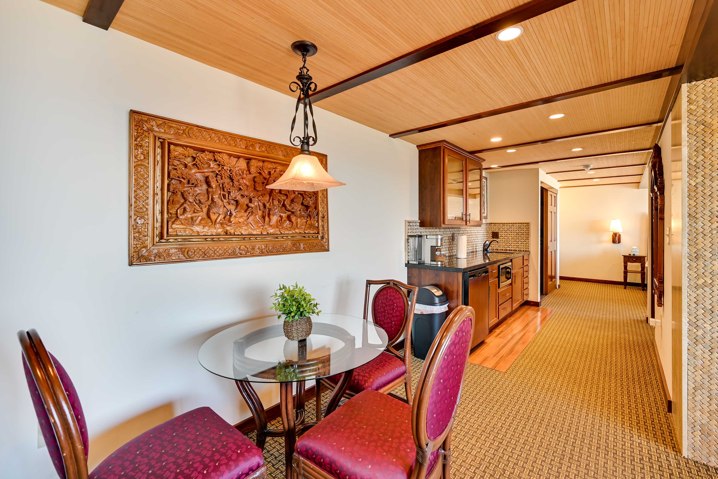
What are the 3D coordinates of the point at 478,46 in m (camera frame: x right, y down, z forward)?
(0.67, -1.08, 1.71)

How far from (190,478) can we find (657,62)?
3184mm

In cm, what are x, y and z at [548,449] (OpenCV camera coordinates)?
(118, 132, 192)

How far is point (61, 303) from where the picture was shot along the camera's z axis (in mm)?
1424

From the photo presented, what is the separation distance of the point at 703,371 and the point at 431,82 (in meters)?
2.40

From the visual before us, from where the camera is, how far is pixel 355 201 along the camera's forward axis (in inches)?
113

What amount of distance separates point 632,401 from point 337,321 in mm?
2456

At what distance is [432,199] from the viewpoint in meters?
3.67

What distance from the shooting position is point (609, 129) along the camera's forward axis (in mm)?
3131

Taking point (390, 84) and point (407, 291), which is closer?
point (390, 84)

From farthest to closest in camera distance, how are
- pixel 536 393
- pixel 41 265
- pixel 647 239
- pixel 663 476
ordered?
pixel 647 239 → pixel 536 393 → pixel 663 476 → pixel 41 265

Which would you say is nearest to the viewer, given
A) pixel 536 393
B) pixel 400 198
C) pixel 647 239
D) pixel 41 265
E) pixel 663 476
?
pixel 41 265

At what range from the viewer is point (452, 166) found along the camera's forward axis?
3846 mm

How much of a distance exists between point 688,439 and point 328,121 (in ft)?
10.6

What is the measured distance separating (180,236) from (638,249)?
29.7ft

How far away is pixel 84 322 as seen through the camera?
4.86 ft

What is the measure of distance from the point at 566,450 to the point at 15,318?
300 centimetres

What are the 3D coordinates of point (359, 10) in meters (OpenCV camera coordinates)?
(0.00, -1.08, 1.44)

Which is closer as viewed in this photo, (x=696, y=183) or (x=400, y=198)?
(x=696, y=183)

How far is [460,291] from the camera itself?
330cm

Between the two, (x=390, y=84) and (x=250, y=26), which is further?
(x=390, y=84)

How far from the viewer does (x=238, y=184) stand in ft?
6.60

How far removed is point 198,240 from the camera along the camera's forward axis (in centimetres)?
185
